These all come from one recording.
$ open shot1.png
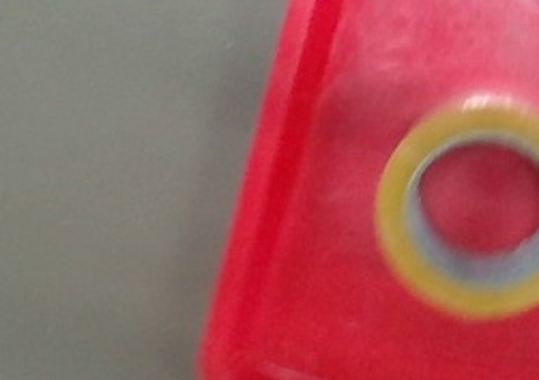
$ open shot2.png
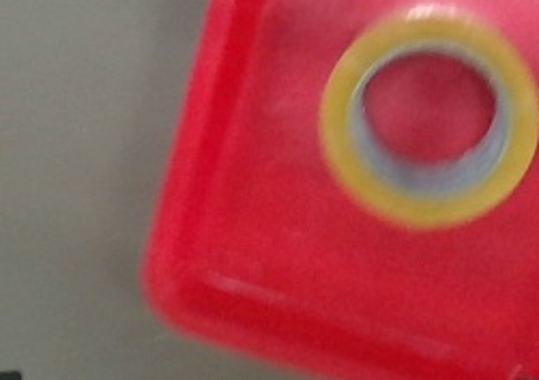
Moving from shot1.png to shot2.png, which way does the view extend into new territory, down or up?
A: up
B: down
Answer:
B
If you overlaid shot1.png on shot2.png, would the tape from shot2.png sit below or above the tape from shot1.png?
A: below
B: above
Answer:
B
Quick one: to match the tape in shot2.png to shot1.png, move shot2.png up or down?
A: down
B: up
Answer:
A
